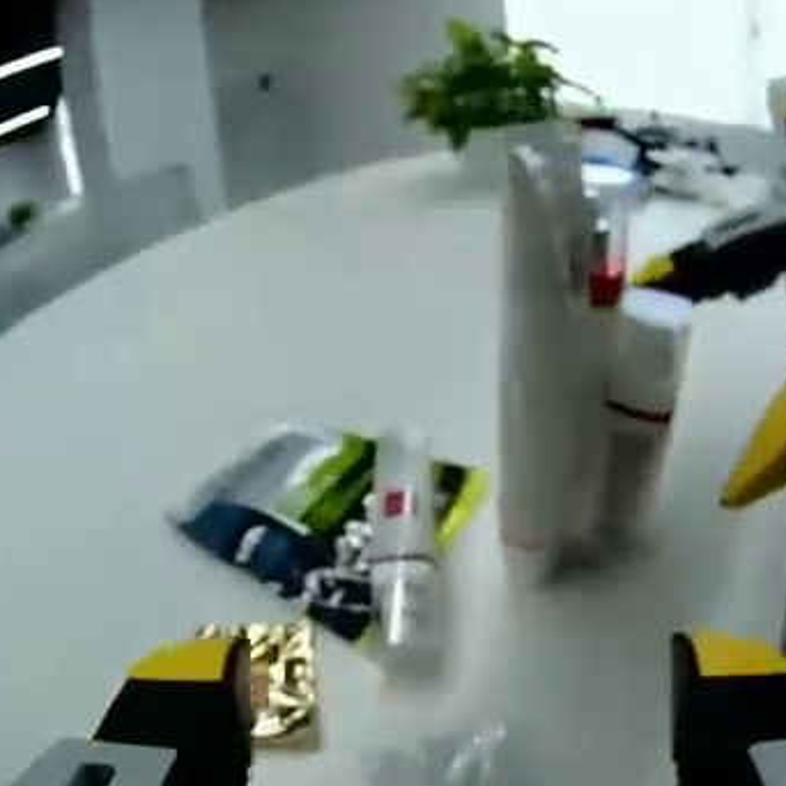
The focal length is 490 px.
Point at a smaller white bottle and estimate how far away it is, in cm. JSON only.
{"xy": [405, 534], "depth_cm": 20.7}
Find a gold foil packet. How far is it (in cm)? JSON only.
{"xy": [283, 649], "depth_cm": 19.5}
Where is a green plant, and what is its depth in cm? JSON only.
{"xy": [497, 79], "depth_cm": 78.6}
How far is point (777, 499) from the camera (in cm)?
23.5
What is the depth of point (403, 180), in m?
1.043
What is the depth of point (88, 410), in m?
0.368
